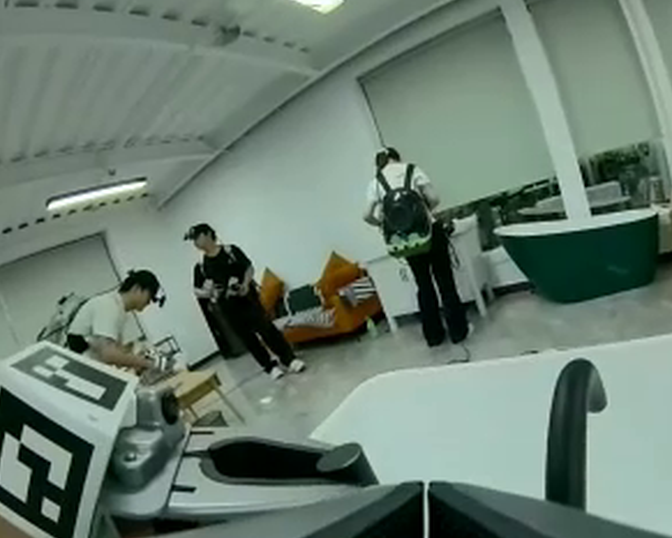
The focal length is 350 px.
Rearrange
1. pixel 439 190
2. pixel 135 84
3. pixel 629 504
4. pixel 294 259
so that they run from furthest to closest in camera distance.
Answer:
1. pixel 294 259
2. pixel 439 190
3. pixel 135 84
4. pixel 629 504

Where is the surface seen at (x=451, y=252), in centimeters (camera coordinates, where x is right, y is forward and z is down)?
(89.9, 265.2, -13.8)

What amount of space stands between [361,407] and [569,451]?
83.8cm

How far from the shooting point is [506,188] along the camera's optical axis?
283.8cm

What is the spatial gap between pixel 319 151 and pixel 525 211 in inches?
83.85

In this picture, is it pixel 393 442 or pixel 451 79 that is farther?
pixel 451 79

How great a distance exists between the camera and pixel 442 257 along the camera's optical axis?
2.292 m

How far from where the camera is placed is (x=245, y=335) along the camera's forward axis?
3211mm

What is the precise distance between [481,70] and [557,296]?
2055mm

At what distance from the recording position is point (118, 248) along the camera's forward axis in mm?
4683

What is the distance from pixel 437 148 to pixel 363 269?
1363 millimetres

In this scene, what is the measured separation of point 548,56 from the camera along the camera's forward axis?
2339 millimetres

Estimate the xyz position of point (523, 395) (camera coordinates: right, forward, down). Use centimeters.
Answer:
(43.4, 71.1, 30.3)

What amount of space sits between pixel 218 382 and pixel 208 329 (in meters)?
2.928

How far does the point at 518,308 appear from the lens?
2485 millimetres

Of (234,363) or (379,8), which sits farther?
(234,363)

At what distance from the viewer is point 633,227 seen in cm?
173.1

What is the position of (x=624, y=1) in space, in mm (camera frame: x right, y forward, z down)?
(2064, 1804, -2233)

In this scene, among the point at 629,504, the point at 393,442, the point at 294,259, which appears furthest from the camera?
the point at 294,259

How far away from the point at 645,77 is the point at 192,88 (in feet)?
12.540

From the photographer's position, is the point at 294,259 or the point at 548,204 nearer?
the point at 548,204

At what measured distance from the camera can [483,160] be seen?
2.886m

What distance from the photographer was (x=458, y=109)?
2881 millimetres
